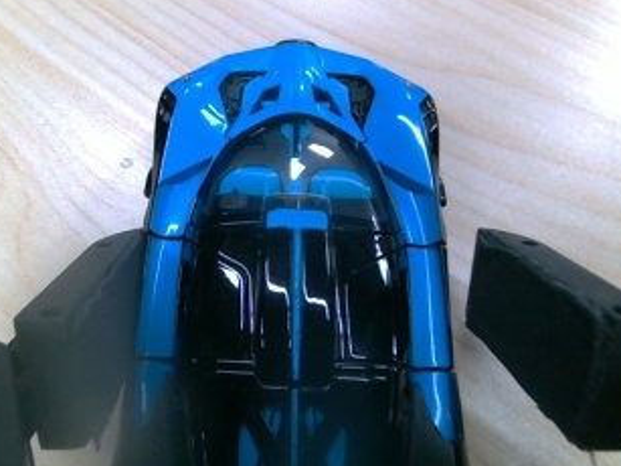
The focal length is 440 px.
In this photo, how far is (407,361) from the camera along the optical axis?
0.244 feet

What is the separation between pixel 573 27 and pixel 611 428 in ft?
0.432

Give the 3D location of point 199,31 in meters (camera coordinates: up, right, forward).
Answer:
(0.066, -0.037, 0.141)

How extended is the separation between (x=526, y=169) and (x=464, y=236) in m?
0.029

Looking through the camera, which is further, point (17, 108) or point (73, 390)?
point (17, 108)

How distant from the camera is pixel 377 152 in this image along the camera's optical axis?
0.087 meters

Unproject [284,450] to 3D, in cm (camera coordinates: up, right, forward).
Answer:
(-3.2, -0.4, 6.5)

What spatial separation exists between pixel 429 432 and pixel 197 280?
0.145 feet

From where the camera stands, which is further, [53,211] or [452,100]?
[452,100]

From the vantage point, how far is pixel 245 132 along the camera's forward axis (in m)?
0.087

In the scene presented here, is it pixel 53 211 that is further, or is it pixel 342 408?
pixel 53 211

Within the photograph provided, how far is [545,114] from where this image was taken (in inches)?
5.36

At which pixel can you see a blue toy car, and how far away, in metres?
[298, 260], 0.073 metres

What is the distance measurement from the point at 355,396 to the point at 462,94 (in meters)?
0.103

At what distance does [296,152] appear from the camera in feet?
0.281

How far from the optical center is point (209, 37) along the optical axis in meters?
0.140

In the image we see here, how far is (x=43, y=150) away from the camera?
0.122m

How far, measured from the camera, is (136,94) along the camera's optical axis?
0.131 meters
